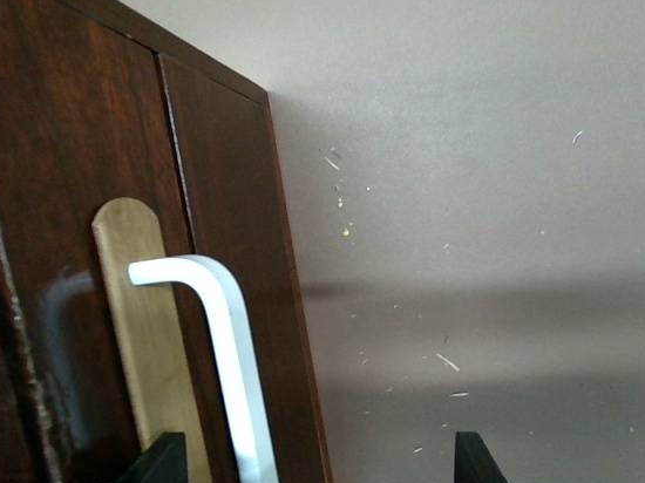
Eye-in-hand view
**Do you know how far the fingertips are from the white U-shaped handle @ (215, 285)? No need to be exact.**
Distance is 0.07 m.

